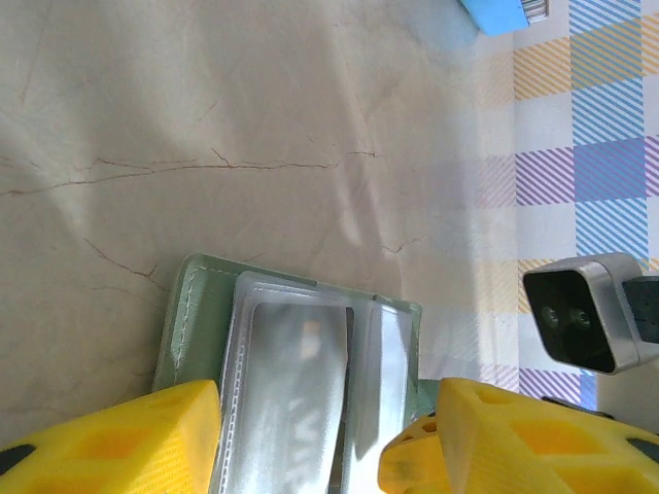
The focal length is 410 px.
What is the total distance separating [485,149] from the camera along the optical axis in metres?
0.42

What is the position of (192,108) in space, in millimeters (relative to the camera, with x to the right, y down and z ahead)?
(-34, -36, 105)

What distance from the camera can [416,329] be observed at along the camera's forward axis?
0.738 feet

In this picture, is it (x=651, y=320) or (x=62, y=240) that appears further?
(x=651, y=320)

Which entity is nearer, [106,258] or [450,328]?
[106,258]

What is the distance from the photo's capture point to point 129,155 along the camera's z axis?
0.09 metres

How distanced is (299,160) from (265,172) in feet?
0.07

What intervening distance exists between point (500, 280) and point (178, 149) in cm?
45.9

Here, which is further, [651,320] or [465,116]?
[465,116]

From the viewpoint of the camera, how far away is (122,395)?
0.287ft

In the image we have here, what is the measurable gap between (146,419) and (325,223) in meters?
0.10

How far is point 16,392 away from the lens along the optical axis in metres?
0.07

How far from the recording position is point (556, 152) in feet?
2.12

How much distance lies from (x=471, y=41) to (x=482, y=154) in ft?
0.35

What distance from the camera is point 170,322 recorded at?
92mm

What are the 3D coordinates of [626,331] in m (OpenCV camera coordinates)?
(0.108, 0.030, 0.142)

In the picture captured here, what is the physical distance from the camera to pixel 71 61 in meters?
0.08

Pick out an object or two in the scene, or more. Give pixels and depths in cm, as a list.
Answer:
- grey credit card (299, 381): 12.3 cm
